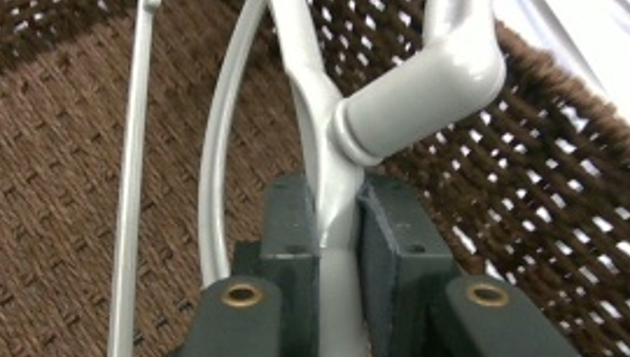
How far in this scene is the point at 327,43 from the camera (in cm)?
24.3

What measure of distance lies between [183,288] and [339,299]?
0.149 meters

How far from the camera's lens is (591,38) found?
13.05 inches

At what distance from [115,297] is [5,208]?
72mm

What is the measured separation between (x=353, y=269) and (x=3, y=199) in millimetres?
208

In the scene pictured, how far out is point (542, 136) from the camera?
17.3 cm

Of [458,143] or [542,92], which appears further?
[458,143]

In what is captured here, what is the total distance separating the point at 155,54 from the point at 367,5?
13.5cm

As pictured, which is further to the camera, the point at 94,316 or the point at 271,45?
the point at 271,45

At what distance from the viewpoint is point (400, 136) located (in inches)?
3.70

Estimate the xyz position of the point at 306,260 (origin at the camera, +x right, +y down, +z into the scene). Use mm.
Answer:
(-1, 13, 79)

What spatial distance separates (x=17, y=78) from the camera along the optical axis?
265 mm

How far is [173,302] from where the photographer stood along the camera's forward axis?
0.735 ft

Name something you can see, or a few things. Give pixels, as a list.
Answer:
- silver hanger (311, 99)

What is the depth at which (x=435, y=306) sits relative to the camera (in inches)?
2.98

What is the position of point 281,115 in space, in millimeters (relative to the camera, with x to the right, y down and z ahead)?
(-18, -34, 271)

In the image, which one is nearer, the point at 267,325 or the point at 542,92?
the point at 267,325

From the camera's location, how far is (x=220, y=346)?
0.061m
